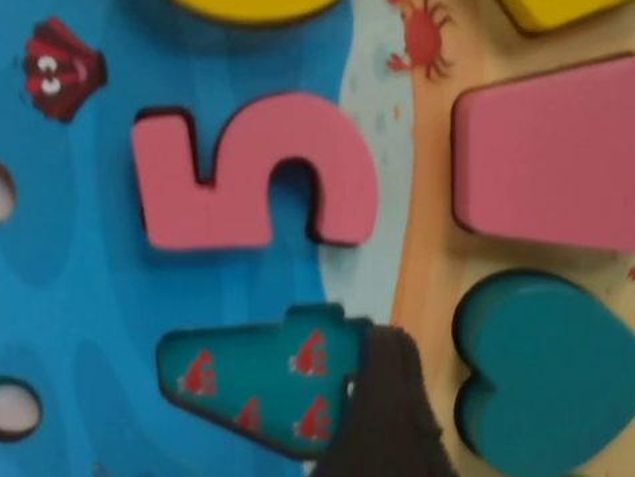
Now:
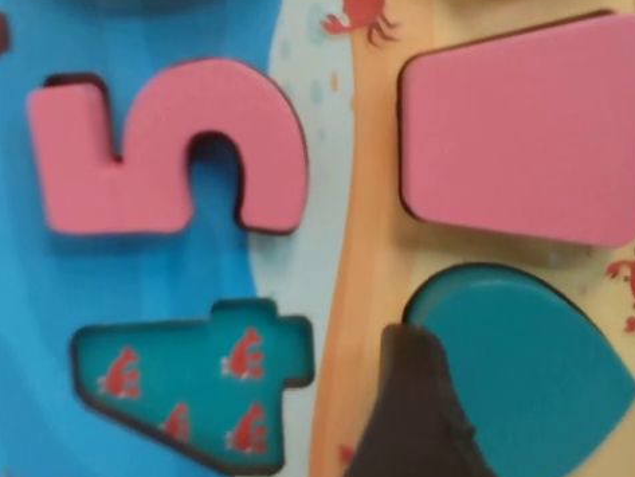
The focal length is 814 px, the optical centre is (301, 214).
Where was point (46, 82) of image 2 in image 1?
[139, 114]
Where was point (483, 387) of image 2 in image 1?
[526, 378]
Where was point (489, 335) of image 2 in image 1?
[531, 332]
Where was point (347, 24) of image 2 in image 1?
[408, 63]
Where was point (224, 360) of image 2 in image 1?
[292, 359]
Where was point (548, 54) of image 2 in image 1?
[586, 90]
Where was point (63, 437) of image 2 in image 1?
[148, 432]
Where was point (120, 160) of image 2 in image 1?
[211, 184]
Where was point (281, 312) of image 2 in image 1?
[347, 315]
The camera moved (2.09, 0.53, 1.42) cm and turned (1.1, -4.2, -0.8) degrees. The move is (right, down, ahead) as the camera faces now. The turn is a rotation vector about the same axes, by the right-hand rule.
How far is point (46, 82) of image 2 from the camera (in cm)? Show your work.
In image 1: (139, 114)
Lens distortion: small
Without the rotation = (139, 114) rotated by (-1.1, 4.2, 0.8) degrees = (202, 129)
Disparity in x = 202 - 46 = 156 px
Pixels from centre = 202 - 301 = -99 px
Depth = (focal length * move right - pixels from centre * move ahead) / disparity = (814 * 2.09 - (-99) * 1.42) / 156 = (1701.26 - (-140.58)) / 156 = 1841.84 / 156 = 11.8 cm
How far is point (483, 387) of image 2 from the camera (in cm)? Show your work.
In image 1: (526, 378)
Lens distortion: small
Without the rotation = (526, 378) rotated by (-1.1, 4.2, 0.8) degrees = (590, 402)
Disparity in x = 590 - 483 = 107 px
Pixels from centre = 590 - 301 = 289 px
Depth = (focal length * move right - pixels from centre * move ahead) / disparity = (814 * 2.09 - 289 * 1.42) / 107 = (1701.26 - 410.38) / 107 = 1290.88 / 107 = 12.1 cm
